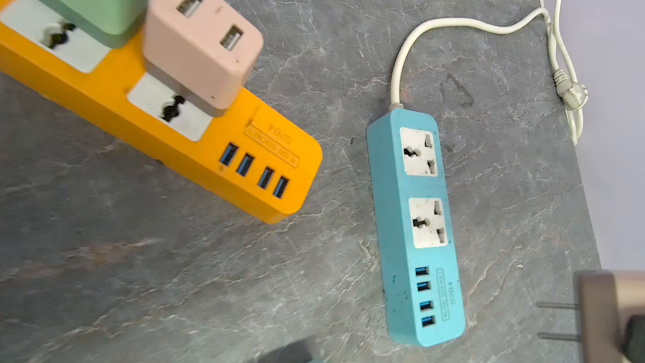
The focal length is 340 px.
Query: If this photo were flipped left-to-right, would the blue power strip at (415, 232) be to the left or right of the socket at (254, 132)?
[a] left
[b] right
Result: a
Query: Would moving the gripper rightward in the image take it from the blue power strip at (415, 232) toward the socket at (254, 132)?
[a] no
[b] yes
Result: a
